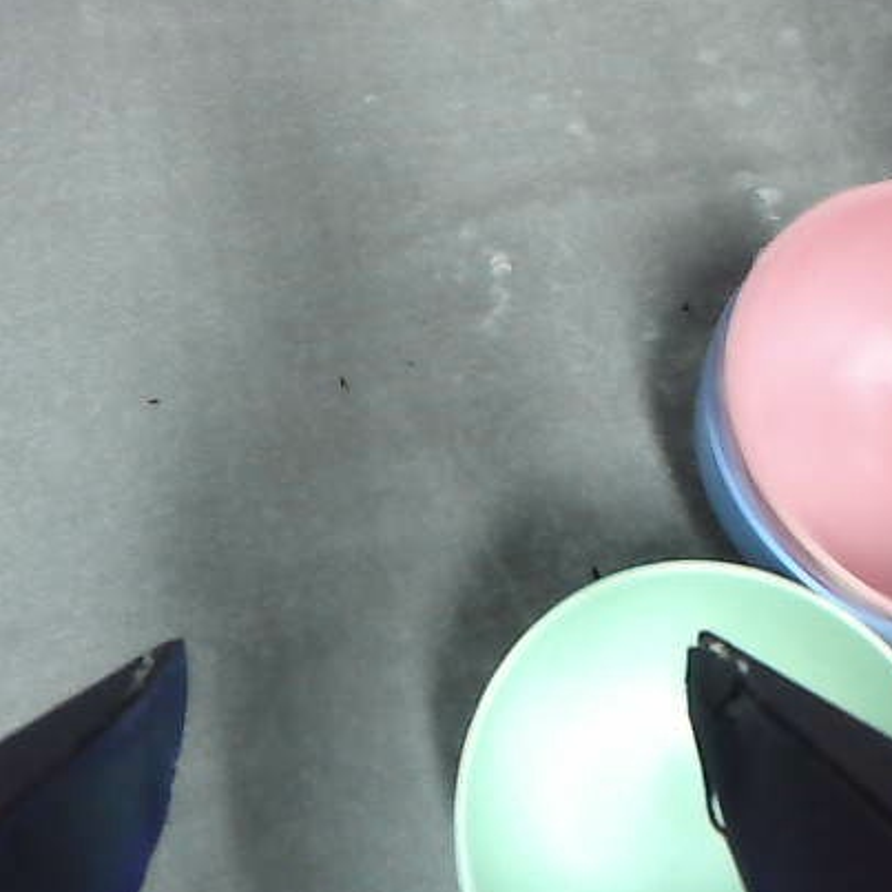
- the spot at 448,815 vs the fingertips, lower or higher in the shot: lower
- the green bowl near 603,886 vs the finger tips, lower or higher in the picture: lower
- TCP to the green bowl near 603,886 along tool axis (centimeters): 15
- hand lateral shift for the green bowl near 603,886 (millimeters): right: 54
